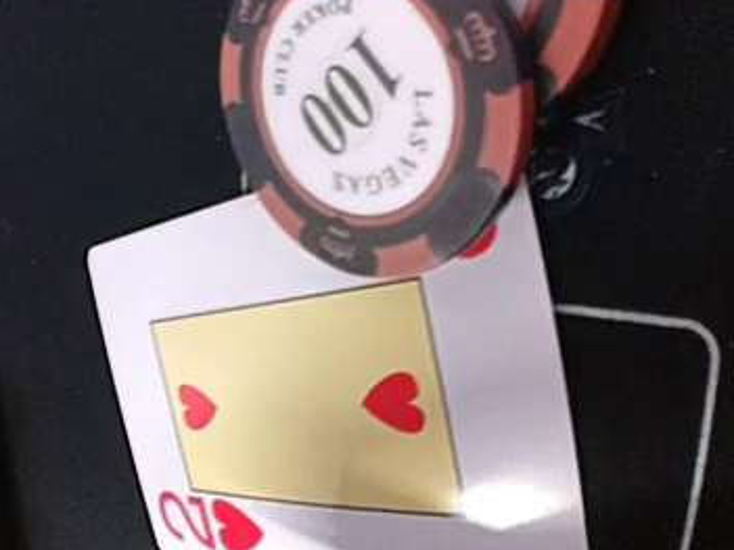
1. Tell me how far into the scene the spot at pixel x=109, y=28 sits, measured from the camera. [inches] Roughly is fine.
5 in
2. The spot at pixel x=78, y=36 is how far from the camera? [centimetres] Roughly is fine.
12 cm
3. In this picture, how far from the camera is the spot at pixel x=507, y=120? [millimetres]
64 mm
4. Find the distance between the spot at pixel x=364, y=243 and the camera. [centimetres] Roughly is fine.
8 cm
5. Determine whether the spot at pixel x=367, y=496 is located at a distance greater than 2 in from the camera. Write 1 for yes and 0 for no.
1
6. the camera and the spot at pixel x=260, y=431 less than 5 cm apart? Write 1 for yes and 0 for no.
0
